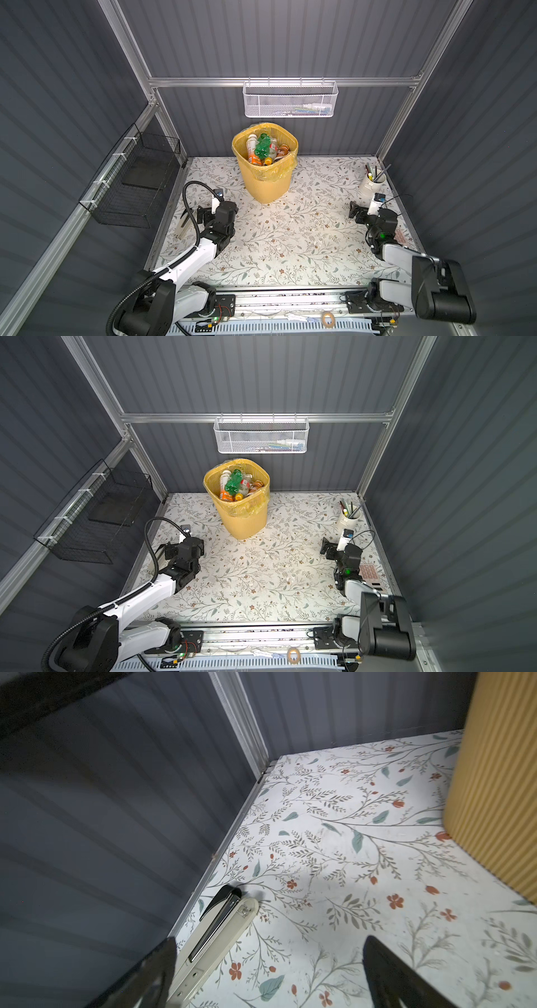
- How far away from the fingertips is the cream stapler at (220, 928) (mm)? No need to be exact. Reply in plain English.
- My estimate: 167 millimetres.
